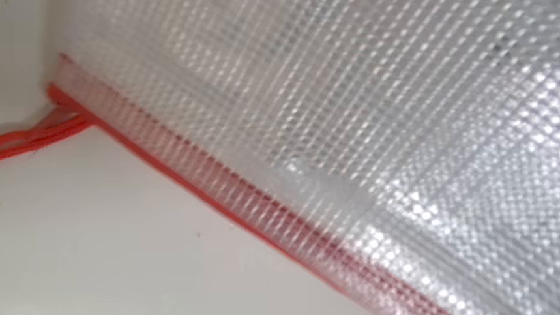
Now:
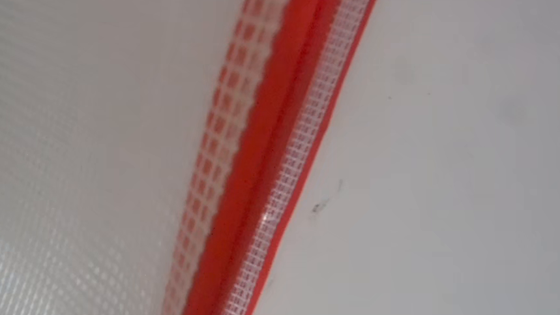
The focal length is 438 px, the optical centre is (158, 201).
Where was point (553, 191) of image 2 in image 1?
out of view
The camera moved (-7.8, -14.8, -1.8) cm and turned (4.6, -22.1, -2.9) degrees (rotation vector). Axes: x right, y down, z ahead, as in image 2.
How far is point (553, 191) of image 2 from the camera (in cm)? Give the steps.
Same point in image 1: out of view, so can't triangulate
Estimated depth ~ 18.2 cm
